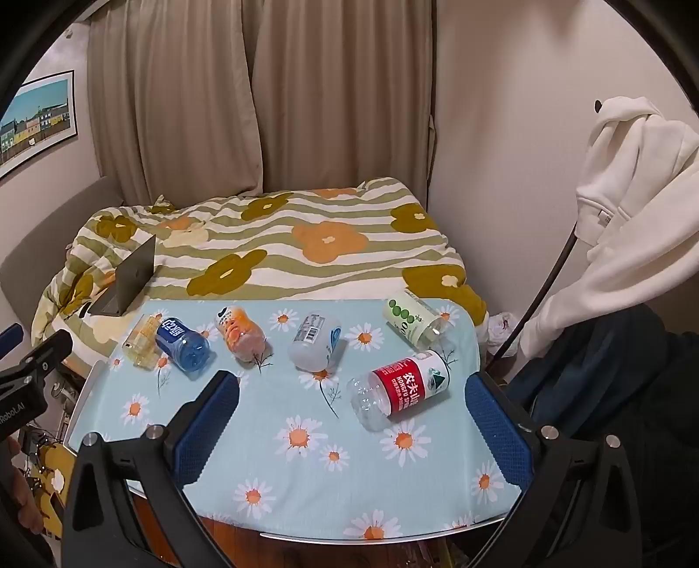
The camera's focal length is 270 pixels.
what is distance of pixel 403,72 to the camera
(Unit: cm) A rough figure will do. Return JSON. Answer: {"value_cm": 106}
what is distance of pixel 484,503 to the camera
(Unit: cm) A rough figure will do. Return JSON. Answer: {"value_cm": 22}
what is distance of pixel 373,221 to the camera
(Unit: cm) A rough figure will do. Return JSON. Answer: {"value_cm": 112}
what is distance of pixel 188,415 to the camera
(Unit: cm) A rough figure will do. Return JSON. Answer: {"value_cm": 7}
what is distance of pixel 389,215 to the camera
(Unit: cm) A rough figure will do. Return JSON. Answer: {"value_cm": 115}
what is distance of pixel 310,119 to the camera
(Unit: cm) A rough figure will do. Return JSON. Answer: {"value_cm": 125}
